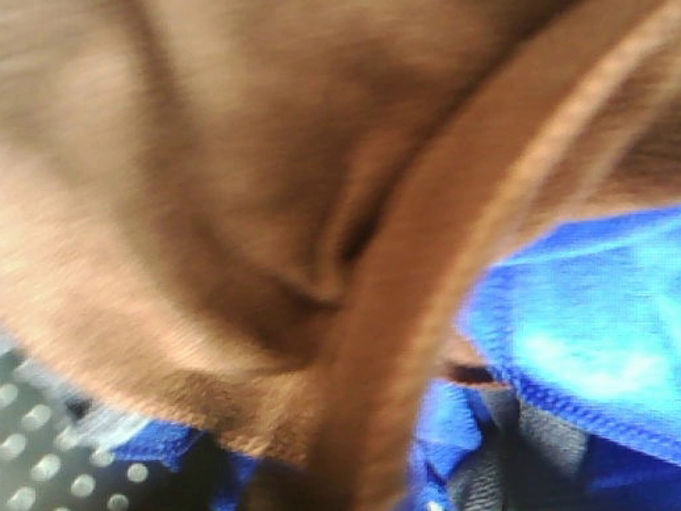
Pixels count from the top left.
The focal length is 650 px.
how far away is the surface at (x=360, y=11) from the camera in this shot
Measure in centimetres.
Estimated at 12.5 centimetres.
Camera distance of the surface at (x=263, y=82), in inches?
It's about 5.2 inches away.
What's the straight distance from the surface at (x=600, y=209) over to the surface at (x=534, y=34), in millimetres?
36 millimetres
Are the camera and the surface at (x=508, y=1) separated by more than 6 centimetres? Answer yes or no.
Yes
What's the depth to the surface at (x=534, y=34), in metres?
0.122 metres or so.
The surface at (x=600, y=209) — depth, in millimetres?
The depth is 128 millimetres.
